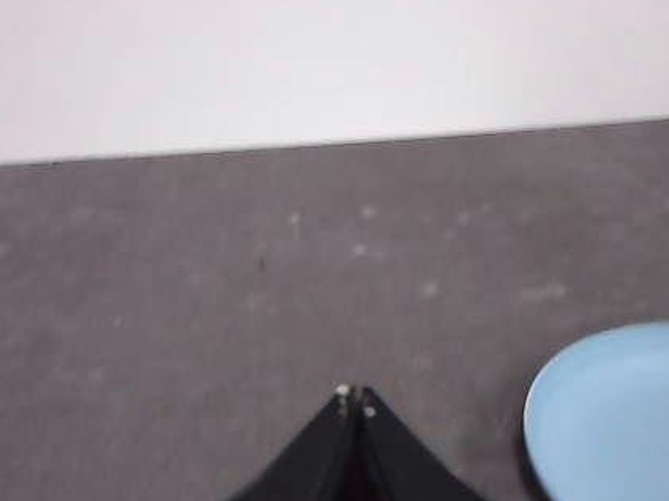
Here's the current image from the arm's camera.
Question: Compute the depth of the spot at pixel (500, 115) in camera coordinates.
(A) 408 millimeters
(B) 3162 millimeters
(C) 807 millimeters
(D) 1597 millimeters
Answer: (C) 807 millimeters

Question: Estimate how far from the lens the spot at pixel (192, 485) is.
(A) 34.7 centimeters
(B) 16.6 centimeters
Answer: (A) 34.7 centimeters

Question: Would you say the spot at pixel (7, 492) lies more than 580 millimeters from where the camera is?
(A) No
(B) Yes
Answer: (A) No

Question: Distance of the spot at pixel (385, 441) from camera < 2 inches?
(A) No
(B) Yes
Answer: (A) No

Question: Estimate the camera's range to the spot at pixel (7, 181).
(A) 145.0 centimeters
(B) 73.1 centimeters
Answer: (B) 73.1 centimeters

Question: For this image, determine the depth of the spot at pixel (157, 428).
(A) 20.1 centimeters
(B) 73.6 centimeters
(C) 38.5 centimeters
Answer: (C) 38.5 centimeters

